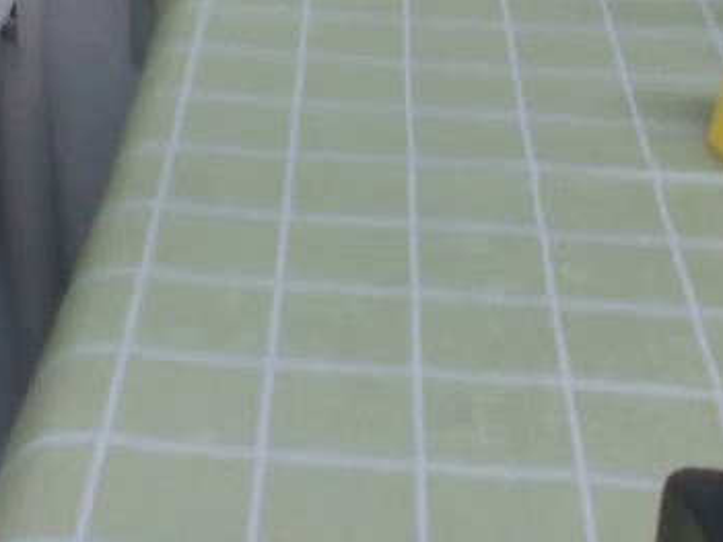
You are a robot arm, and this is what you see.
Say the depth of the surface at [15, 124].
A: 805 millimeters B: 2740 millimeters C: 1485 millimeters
A

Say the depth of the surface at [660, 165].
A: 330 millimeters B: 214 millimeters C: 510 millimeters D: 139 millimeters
C

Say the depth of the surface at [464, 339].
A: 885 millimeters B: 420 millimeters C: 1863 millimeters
B

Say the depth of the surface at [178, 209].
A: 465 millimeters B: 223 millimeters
A

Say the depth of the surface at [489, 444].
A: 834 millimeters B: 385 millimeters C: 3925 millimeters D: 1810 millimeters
B

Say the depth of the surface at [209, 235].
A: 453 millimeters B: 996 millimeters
A

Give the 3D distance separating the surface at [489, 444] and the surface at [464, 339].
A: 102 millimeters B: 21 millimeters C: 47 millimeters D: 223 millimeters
C

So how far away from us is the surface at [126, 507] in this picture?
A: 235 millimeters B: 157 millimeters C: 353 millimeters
C

